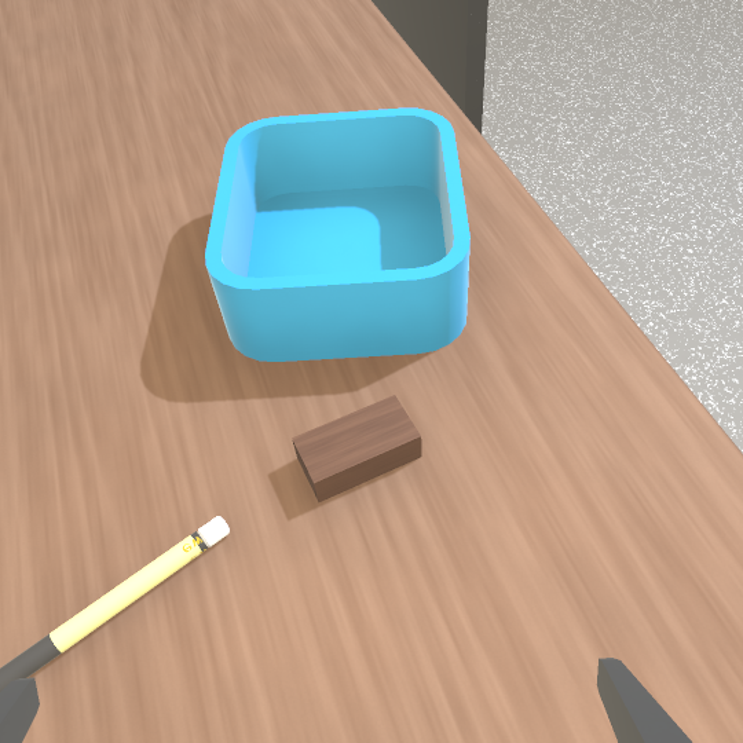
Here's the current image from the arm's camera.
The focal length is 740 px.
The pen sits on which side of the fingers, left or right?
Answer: left
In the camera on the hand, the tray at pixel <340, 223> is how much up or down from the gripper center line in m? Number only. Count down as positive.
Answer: -0.050
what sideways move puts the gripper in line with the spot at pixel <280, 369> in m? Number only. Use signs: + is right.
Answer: -0.028
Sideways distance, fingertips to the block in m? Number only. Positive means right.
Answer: 0.006
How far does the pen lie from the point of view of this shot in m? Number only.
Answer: 0.252
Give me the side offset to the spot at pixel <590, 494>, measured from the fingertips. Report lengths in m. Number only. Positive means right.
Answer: 0.093
